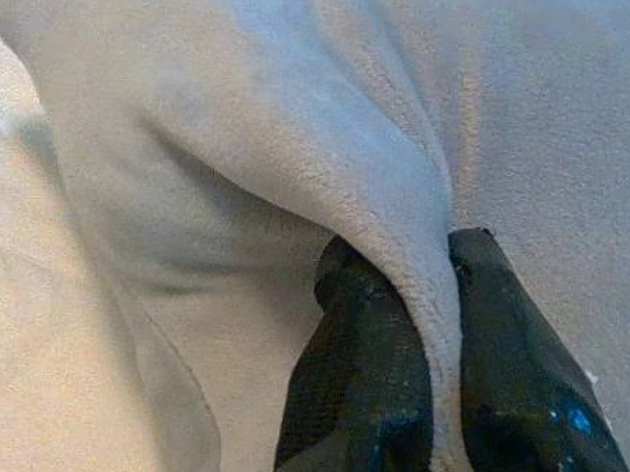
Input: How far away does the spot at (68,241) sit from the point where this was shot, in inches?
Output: about 10.7 inches
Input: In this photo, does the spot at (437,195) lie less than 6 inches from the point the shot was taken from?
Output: yes
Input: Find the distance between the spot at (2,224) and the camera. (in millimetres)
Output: about 272 millimetres
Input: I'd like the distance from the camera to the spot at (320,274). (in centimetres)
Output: about 7.7 centimetres
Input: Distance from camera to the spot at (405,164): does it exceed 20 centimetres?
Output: no
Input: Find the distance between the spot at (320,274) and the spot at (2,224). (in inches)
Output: about 9.4 inches
